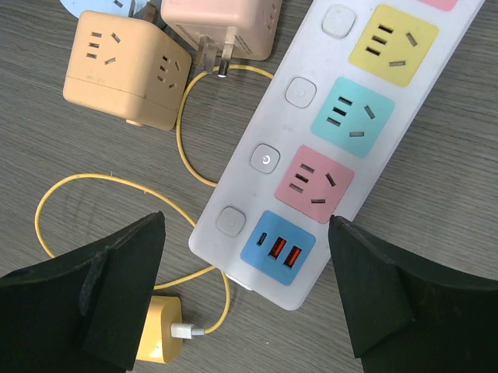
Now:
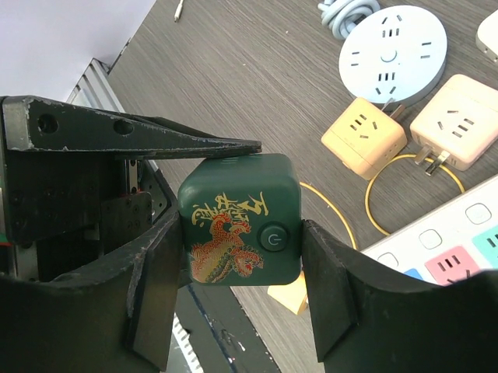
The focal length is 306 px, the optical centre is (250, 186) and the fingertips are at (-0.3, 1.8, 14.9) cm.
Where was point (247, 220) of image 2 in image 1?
out of view
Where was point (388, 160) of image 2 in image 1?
[180, 90]
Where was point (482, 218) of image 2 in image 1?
[307, 96]
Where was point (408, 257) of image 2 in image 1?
[252, 199]
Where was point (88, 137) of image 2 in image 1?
out of view
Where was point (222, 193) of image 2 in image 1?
out of view
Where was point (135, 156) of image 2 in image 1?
out of view
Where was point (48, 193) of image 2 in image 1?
out of view
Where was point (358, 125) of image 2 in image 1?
[95, 49]
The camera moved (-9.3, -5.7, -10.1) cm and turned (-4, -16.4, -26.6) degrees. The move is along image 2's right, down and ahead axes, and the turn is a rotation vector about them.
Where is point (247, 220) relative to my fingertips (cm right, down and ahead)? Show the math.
In image 1: out of view, so can't triangulate
Depth by eye ≈ 13.9 cm
Right of the camera = (x - centre x) × depth / focal length = (247 - 250) × 13.9 / 306 = -0.1 cm
Down from the camera = (y - centre y) × depth / focal length = (220 - 186) × 13.9 / 306 = 1.5 cm
From the fingertips = (right, down, depth) - fingertips = (-0.1, 1.5, 13.9) - (-0.3, 1.8, 14.9) = (0.2, -0.3, -1.0) cm
Between the fingers? yes
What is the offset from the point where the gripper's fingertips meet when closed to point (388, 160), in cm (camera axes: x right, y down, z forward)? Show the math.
In image 1: (180, 90)
Lens distortion: small
Without the rotation = (180, 90) rotated by (4, 16.4, 26.6) degrees = (321, 65)
Disparity in y = 65 - 160 = -95 px
Pixels from centre = 65 - 186 = -121 px
Depth = (focal length × move down - pixels from centre × move ahead) / disparity = (306 × (-5.7) - (-121) × (-10.1)) / (-95) = (-1744.2 - 1222.1) / (-95) = -2966.3 / (-95) = 31.2 cm
Right of the camera = (x - centre x) × depth / focal length = (388 - 250) × 31.2 / 306 = 14.1 cm
Down from the camera = (y - centre y) × depth / focal length = (160 - 186) × 31.2 / 306 = -2.7 cm
From the fingertips = (right, down, depth) - fingertips = (14.1, -2.7, 31.2) - (-0.3, 1.8, 14.9) = (14.4, -4.5, 16.3) cm
Between the fingers? no
